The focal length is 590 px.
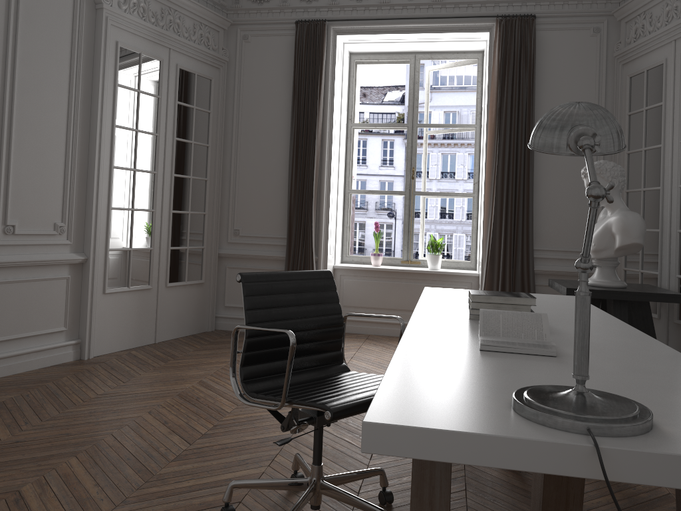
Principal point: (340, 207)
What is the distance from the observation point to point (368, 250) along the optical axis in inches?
364

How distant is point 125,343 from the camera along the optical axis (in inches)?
193

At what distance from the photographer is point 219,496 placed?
238 cm

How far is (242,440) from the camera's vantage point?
2998mm

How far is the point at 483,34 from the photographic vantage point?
5.78 metres

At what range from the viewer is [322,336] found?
2.41 meters

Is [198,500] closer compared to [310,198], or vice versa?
[198,500]

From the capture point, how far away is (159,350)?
16.2ft

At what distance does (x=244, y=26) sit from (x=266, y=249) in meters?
2.30

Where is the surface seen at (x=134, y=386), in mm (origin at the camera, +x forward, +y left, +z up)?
(3869, 1359, -1174)

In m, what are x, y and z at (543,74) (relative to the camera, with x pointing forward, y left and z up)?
(5.49, -1.89, 1.25)

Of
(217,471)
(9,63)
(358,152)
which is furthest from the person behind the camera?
(358,152)

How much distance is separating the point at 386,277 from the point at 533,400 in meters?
4.86

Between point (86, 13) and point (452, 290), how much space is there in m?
3.45

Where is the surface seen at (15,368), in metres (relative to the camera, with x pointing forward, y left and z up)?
(4.04, 2.23, -1.11)

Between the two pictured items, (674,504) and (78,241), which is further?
(78,241)

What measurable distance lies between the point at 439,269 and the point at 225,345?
227cm

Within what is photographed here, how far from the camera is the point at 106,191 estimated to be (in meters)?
4.68

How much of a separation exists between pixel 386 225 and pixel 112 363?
5.47m

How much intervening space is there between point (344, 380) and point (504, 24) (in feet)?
14.0

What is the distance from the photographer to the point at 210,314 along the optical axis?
586 cm

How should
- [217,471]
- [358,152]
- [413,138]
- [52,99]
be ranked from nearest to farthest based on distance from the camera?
[217,471]
[52,99]
[413,138]
[358,152]

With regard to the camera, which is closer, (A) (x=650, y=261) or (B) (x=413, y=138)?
(A) (x=650, y=261)
